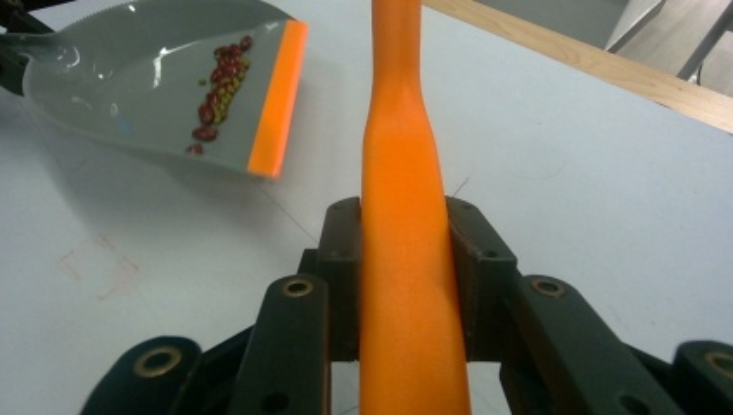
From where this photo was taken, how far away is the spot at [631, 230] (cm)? 23.2 cm
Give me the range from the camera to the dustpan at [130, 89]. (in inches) 10.4 in
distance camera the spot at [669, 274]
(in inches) 8.4 in
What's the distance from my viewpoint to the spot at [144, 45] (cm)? 27.5 cm
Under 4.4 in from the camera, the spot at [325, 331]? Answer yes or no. Yes
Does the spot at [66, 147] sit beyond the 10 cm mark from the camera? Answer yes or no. Yes
